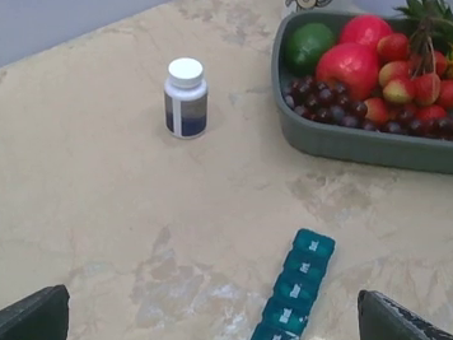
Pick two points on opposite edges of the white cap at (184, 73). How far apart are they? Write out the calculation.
Actual span ≈ 3.7 cm
Opposite edges: (169, 73), (202, 73)
Span in pixels = 202 - 169 = 33 px
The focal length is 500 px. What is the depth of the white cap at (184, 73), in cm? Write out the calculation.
Distance from the camera = focal length · actual span / span in pixels = 500 · 3.7 / 33 = 56.1 cm
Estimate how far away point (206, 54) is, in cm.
72.5
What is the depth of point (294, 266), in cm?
48.0
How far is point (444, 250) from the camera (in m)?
0.534
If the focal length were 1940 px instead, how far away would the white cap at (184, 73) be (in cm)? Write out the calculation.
Distance from the camera = focal length · actual span / span in pixels = 1940 · 3.7 / 33 = 217.5 cm
